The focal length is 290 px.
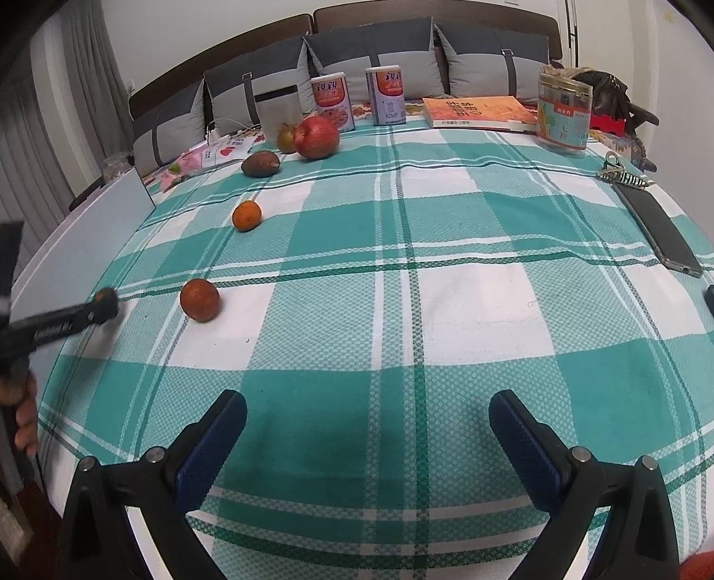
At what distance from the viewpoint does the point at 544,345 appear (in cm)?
13.3

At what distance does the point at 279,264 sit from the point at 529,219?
0.701 ft

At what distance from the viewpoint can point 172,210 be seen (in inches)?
15.68

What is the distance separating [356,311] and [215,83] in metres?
1.559

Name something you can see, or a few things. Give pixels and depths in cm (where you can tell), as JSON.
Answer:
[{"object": "small greenish fruit", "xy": [285, 138], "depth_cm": 42.0}, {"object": "hair clip", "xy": [622, 173]}, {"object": "tin", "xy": [564, 112], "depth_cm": 27.4}, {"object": "sweet potato", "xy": [260, 164], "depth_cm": 36.3}, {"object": "red apple", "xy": [316, 136], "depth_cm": 35.2}, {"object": "phone", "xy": [659, 231]}]

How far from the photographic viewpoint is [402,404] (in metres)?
0.129

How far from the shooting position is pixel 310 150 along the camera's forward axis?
1.198 ft

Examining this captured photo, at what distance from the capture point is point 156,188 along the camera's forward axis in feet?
1.857

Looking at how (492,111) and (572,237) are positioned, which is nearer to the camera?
(572,237)

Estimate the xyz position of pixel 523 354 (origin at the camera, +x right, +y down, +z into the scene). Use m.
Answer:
(0.089, 0.034, 0.133)

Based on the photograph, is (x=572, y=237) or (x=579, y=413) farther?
(x=572, y=237)

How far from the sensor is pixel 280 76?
101.3 centimetres

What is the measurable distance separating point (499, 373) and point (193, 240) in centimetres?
32.5

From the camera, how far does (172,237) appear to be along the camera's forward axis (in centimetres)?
31.7

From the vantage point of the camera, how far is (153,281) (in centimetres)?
25.3

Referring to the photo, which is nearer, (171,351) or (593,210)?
(171,351)

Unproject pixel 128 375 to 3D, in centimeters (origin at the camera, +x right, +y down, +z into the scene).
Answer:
(-18.5, 6.4, 17.0)

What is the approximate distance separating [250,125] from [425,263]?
1346mm
